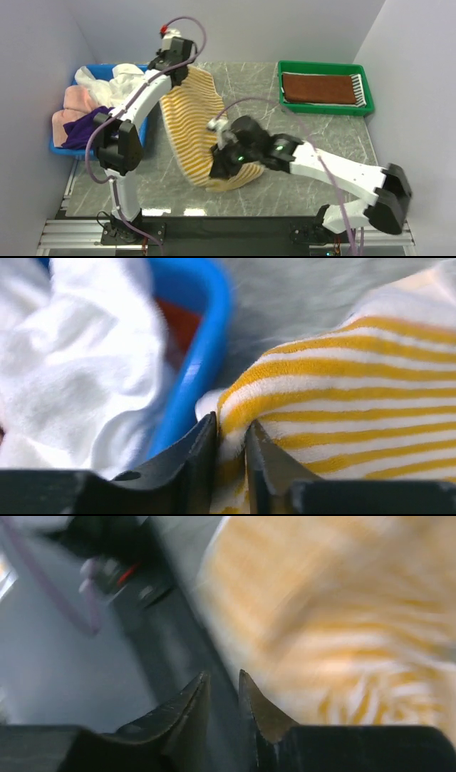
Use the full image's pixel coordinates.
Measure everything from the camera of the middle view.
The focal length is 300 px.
[request] how far to the cloth at <366, 391> from the fingertips
I need it in cm. Just the number.
[reply] 10.2
